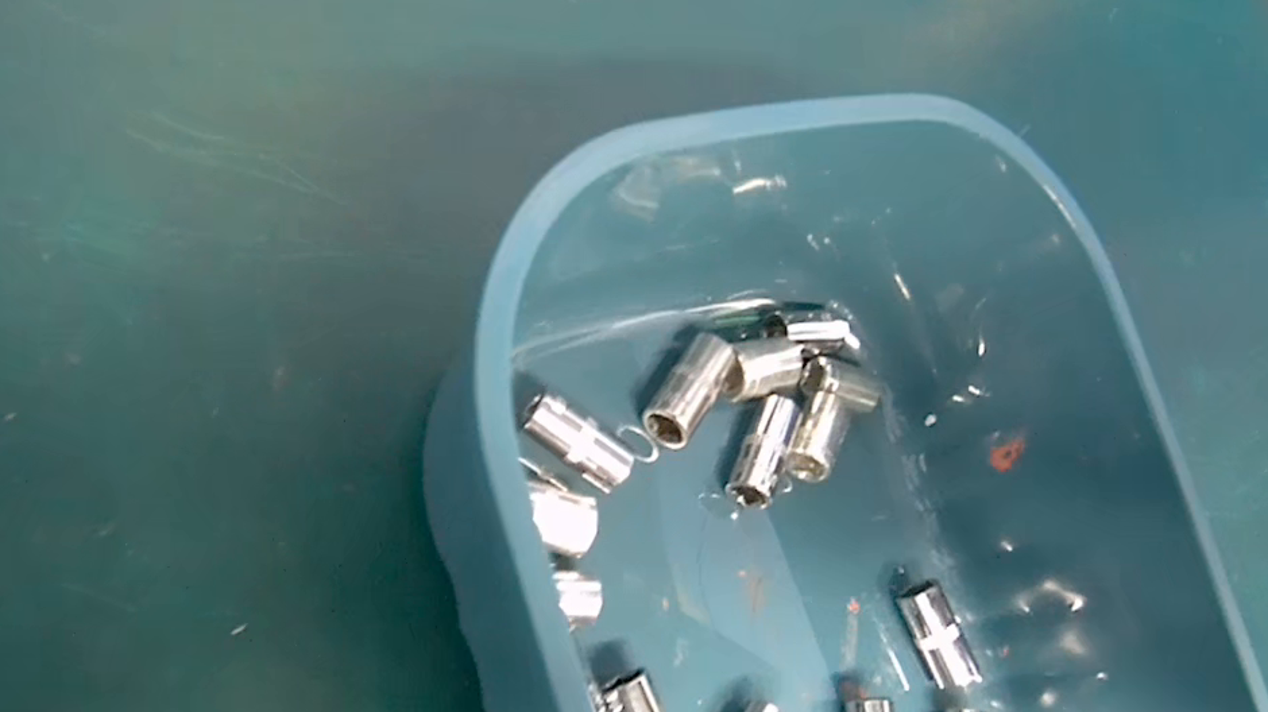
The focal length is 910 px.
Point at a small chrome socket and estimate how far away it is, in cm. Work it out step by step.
Pixel: (698, 382)
Endpoints: (657, 442), (727, 341)
Size in pixels = √((727 − 657)² + (442 − 341)²) = 123 px
Physical size ≈ 2.8 cm
Distance = focal length × physical size / size in pixels = 910 × 2.8 / 123 = 20.7 cm
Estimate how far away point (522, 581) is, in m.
0.13
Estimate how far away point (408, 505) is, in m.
0.18
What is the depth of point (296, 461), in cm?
17.6
